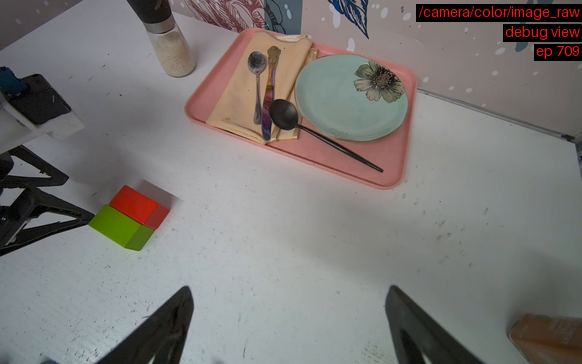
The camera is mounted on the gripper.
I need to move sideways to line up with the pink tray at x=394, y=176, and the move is 160 mm to the right.
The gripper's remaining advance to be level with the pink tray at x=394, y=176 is 226 mm.
